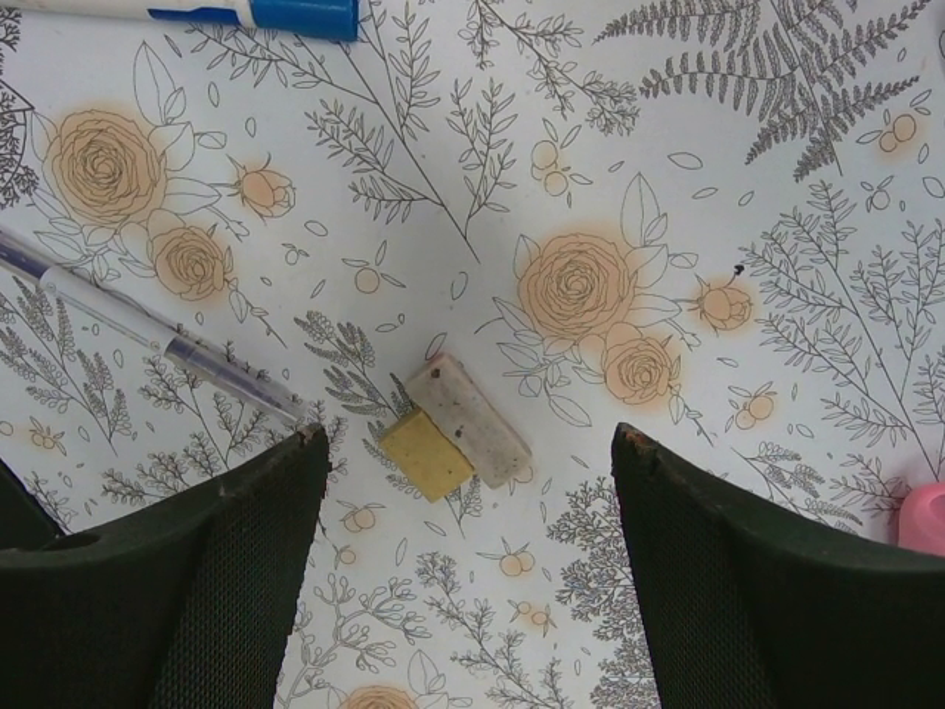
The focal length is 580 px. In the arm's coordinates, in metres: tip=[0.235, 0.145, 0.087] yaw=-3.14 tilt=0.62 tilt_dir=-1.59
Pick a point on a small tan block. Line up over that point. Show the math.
Small tan block: pixel (415, 443)
Spot straight below the gripper: (467, 364)
Gap right in the image ~ -0.020 m
Gap up in the image ~ -0.029 m
Image right, in the arm's axes = (cos(yaw), sin(yaw)) = (cos(-3.14), sin(-3.14)) = (-1.000, -0.002)
Image up, in the arm's axes = (-sin(yaw), cos(yaw)) = (0.002, -1.000)
Move = gap right * image right + gap up * image up = -0.020 * (-1.000, -0.002) + (-0.029) * (0.002, -1.000) = (0.020, 0.029) m
New position = tip + move = (0.235, 0.145) + (0.020, 0.029) = (0.255, 0.174) m
Length of the move = sqrt(0.020**2 + 0.029**2) = 0.035 m
Lined up before moving (within 0.02 m)? 0.035 >= 0.02, so no
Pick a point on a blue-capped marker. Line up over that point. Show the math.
Blue-capped marker: pixel (332, 25)
Spot straight below the gripper: (467, 364)
Gap right in the image ~ -0.043 m
Gap up in the image ~ 0.112 m
Image right, in the arm's axes = (cos(yaw), sin(yaw)) = (cos(-3.14), sin(-3.14)) = (-1.000, -0.002)
Image up, in the arm's axes = (-sin(yaw), cos(yaw)) = (0.002, -1.000)
Move = gap right * image right + gap up * image up = -0.043 * (-1.000, -0.002) + 0.112 * (0.002, -1.000) = (0.043, -0.112) m
New position = tip + move = (0.235, 0.145) + (0.043, -0.112) = (0.278, 0.033) m
Length of the move = sqrt(0.043**2 + (-0.112)**2) = 0.120 m
Lined up before moving (within 0.02 m)? 0.120 >= 0.02, so no
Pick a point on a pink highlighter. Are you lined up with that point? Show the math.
Pink highlighter: pixel (923, 513)
Spot straight below the gripper: (467, 364)
Gap right in the image ~ 0.175 m
Gap up in the image ~ -0.055 m
Image right, in the arm's axes = (cos(yaw), sin(yaw)) = (cos(-3.14), sin(-3.14)) = (-1.000, -0.002)
Image up, in the arm's axes = (-sin(yaw), cos(yaw)) = (0.002, -1.000)
Move = gap right * image right + gap up * image up = 0.175 * (-1.000, -0.002) + (-0.055) * (0.002, -1.000) = (-0.175, 0.055) m
New position = tip + move = (0.235, 0.145) + (-0.175, 0.055) = (0.060, 0.200) m
Length of the move = sqrt((-0.175)**2 + 0.055**2) = 0.183 m
Lined up (within 0.02 m)? 0.183 >= 0.02, so no
